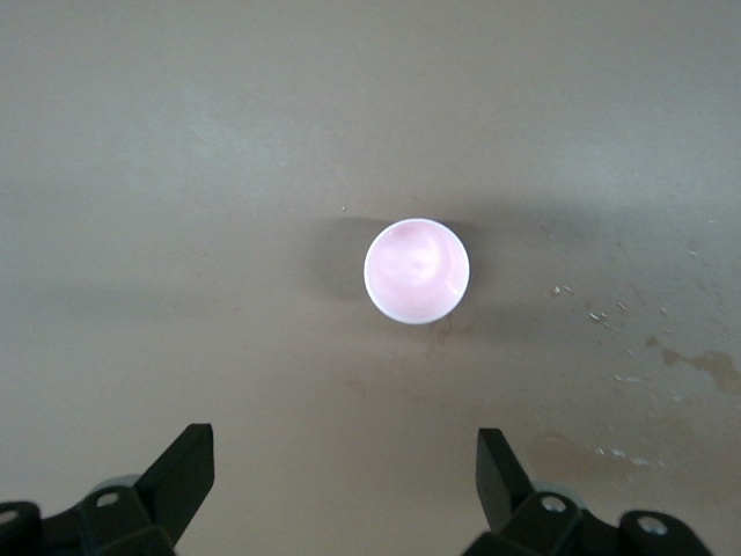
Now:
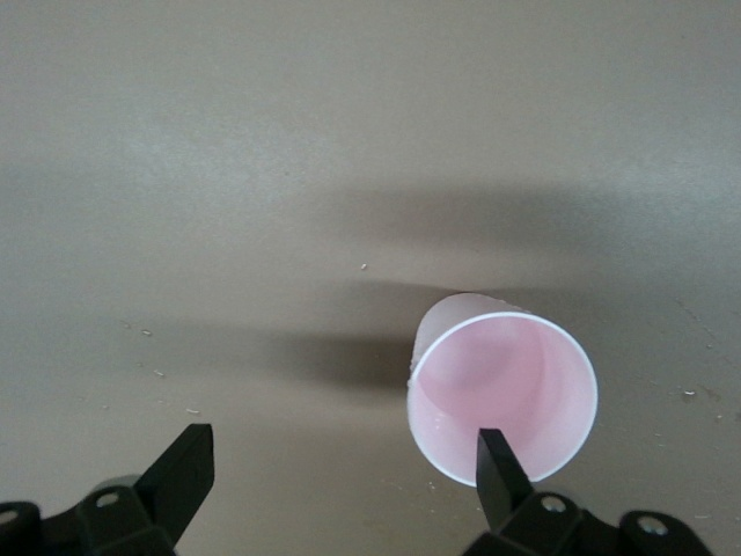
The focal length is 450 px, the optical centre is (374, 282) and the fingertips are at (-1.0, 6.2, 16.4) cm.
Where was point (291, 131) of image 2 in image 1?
[285, 122]
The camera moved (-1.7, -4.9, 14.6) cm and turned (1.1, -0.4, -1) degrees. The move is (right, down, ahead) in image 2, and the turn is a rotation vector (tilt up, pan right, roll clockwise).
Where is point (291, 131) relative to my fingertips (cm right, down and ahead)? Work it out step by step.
Same point in image 1: (285, 122)
Lens distortion: small, but there's too little parallax to triangulate reliably
Depth ≈ 23.8 cm
Right of the camera = (x - centre x) × depth / focal length = (291 - 374) × 23.8 / 450 = -4.4 cm
Down from the camera = (y - centre y) × depth / focal length = (131 - 282) × 23.8 / 450 = -8.0 cm
From the fingertips = (right, down, depth) - fingertips = (-4.4, -8.0, 23.8) - (-1.0, 6.2, 16.4) = (-3.4, -14.2, 7.4) cm
Between the fingers? no
